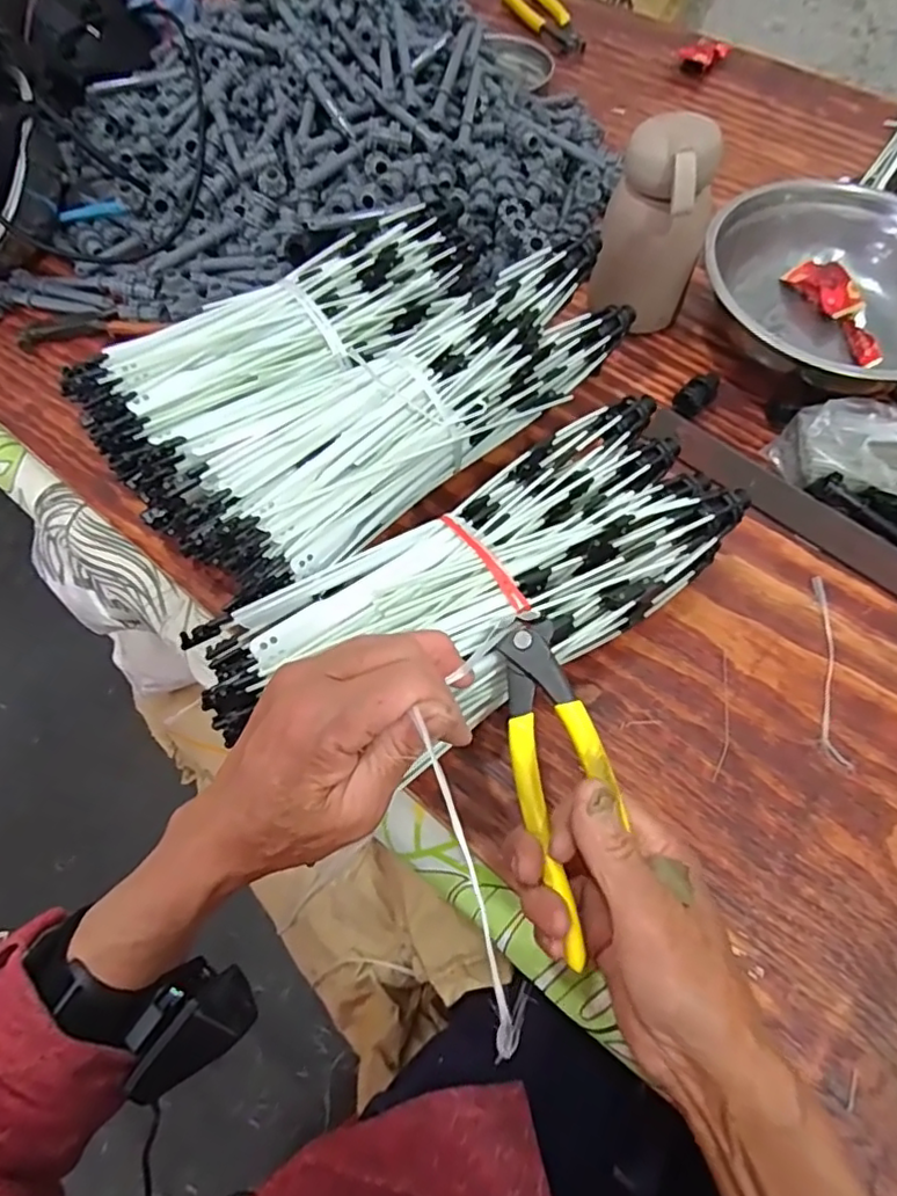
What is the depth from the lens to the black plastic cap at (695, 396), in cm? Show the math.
Opposite edges: (678, 414), (717, 375)
Actual size parallel to the image plane ~ 4.3 cm
Size in the image = sqrt((717 - 678)**2 + (414 - 375)**2) = 55 px
Focal length ~ 650 px
Distance = focal length * actual size / size in the image = 650 * 4.3 / 55 = 50.8 cm
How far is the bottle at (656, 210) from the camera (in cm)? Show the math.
Opposite edges: (695, 113), (631, 333)
Actual size parallel to the image plane ~ 17.7 cm
Size in the image = sqrt((695 - 631)**2 + (333 - 113)**2) = 229 px
Distance = focal length * actual size / size in the image = 650 * 17.7 / 229 = 50.2 cm
